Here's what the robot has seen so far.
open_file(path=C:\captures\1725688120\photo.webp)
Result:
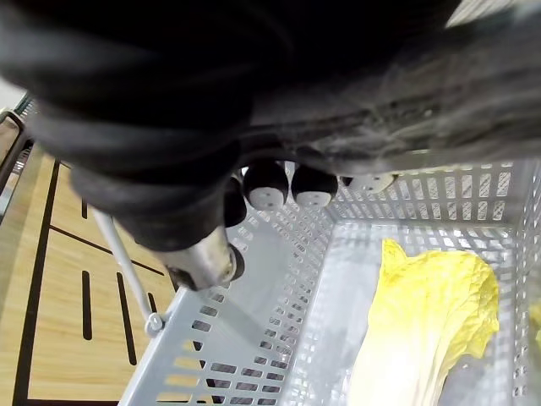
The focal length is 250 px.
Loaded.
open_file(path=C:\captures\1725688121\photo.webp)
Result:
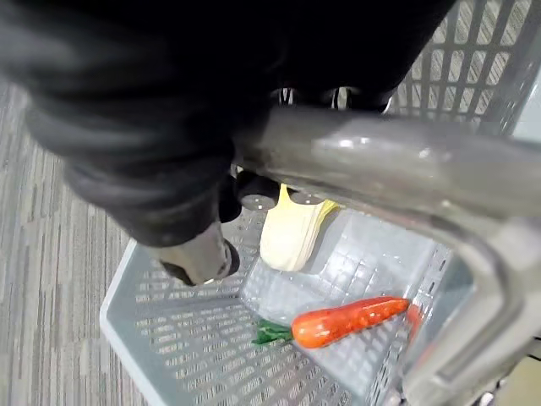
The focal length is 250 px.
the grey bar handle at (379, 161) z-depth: 56mm
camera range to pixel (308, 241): 341mm
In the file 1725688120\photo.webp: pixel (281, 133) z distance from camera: 72mm
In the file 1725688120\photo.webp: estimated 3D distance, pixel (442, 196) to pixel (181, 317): 269mm
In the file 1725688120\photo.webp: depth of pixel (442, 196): 261mm
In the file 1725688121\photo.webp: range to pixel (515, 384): 132mm
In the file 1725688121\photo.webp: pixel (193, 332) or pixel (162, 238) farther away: Pixel (193, 332)
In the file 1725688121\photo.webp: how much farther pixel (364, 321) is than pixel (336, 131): 227mm
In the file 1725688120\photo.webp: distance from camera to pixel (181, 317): 178mm
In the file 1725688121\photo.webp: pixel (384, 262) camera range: 328mm
